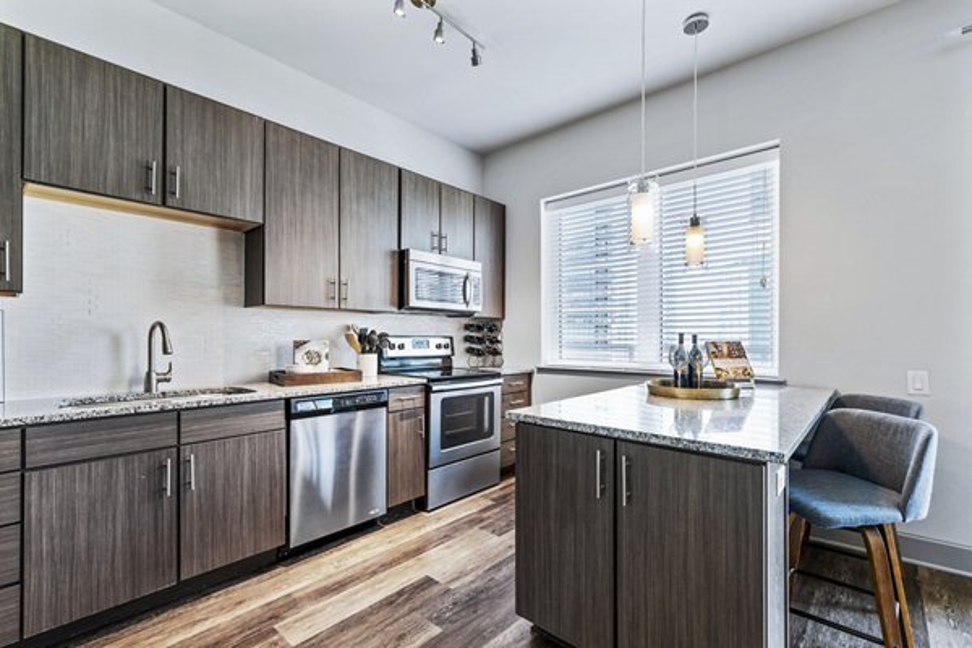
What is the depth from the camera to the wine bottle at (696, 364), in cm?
226.2
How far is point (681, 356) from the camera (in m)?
2.295
